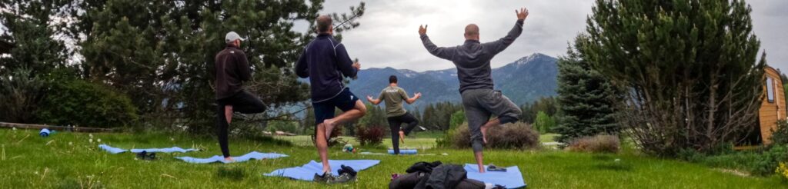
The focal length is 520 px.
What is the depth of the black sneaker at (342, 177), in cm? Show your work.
Opposite edges: (332, 177), (356, 177)
Actual span parallel to the image plane ≈ 23.6 cm
Span in pixels = 356 - 332 = 24 px
Depth = focal length × actual span / span in pixels = 520 × 23.6 / 24 = 511.3 cm
